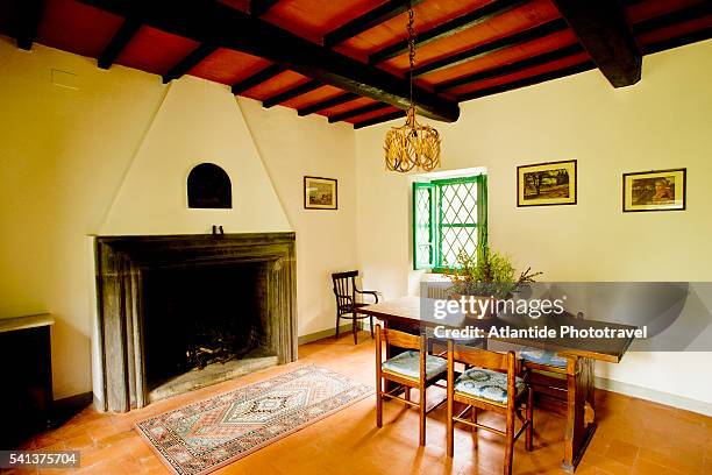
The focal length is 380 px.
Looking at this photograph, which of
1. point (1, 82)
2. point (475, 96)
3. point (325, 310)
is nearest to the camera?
point (1, 82)

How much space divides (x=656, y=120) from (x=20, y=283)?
16.3ft

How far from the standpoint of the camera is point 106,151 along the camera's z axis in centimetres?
316

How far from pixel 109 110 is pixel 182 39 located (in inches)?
37.6

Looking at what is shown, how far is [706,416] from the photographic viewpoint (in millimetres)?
2826

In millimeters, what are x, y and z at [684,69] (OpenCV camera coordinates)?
(2459, -1258, 2861)

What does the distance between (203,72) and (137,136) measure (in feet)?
2.64

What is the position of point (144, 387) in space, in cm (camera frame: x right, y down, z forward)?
(-172, 122, 312)

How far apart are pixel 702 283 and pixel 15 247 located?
16.7 feet

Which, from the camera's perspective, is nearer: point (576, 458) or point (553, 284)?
point (576, 458)

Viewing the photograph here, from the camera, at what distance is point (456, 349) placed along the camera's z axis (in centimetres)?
223

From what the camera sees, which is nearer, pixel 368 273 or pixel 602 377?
pixel 602 377

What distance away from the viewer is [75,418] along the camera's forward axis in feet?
9.54

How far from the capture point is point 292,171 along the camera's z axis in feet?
14.7

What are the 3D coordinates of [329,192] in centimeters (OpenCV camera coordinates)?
(-33, -57, 487)

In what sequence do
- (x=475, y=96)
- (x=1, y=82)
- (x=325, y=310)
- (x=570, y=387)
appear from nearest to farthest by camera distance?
(x=570, y=387) < (x=1, y=82) < (x=475, y=96) < (x=325, y=310)

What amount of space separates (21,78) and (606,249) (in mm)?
4769

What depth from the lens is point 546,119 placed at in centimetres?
352

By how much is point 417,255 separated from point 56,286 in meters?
3.61

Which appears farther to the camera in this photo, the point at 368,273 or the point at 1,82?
the point at 368,273

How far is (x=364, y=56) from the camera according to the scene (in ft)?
10.1

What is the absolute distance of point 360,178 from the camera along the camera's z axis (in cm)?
520

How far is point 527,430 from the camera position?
238 cm
